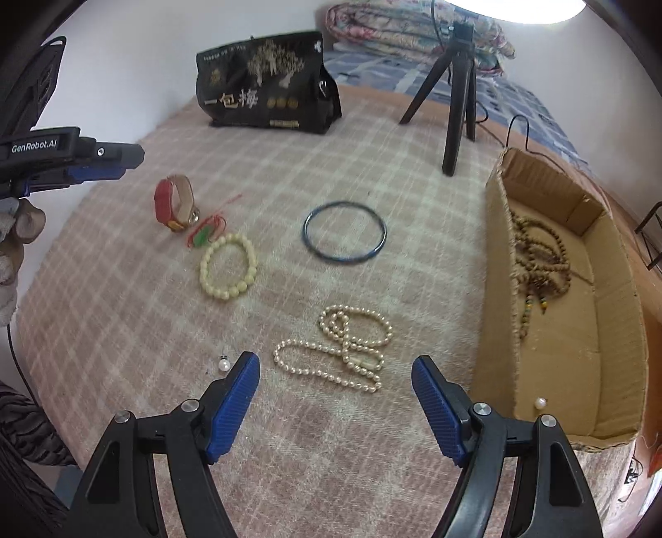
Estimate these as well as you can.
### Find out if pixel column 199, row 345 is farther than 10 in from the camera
no

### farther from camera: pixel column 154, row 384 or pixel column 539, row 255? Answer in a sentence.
Of pixel column 154, row 384 and pixel column 539, row 255, the more distant from the viewpoint is pixel column 539, row 255.

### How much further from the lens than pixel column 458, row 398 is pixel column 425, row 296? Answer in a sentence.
With pixel column 458, row 398 set to zero depth, pixel column 425, row 296 sits at 4.1 in.

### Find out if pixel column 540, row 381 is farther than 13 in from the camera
no

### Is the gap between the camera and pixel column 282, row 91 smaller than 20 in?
yes

